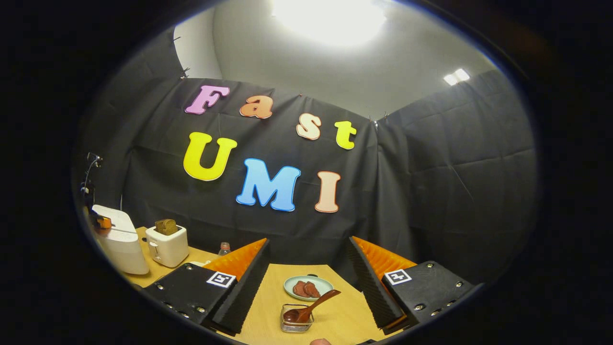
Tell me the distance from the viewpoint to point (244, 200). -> Somewhere near 87.7 cm.
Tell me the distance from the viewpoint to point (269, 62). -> Somewhere near 197.2 cm.
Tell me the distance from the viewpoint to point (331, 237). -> Somewhere near 96.8 cm.
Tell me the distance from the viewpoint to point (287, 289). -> Somewhere near 44.9 cm.
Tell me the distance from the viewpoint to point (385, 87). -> Somewhere near 184.7 cm.
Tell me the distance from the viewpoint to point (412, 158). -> Somewhere near 92.3 cm.
